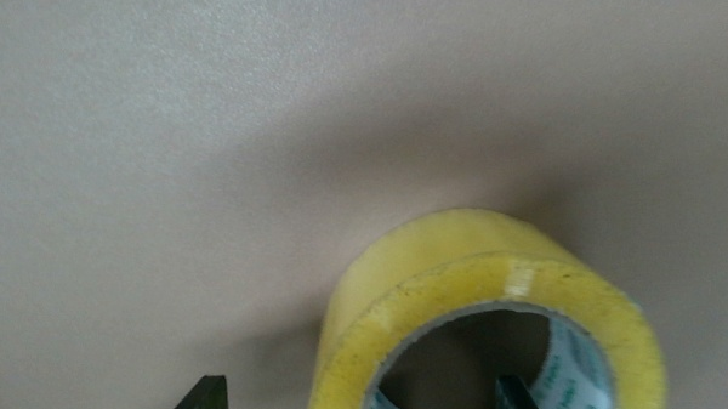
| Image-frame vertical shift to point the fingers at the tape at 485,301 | Up. |
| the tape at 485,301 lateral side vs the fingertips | Right. |
